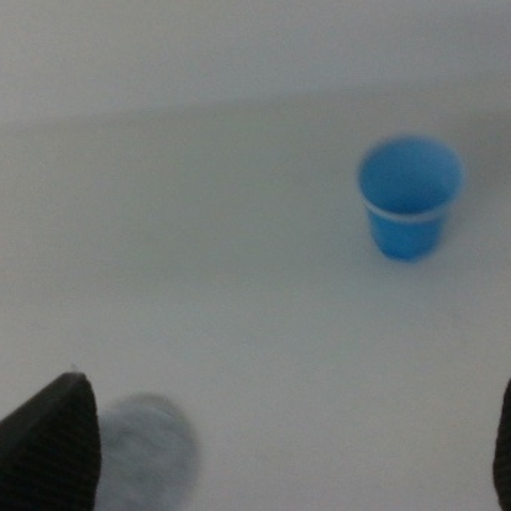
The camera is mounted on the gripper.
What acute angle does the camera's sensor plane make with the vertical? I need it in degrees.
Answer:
56
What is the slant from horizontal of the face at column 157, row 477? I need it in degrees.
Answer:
3
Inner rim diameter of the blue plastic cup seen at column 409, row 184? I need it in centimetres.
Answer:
6.2
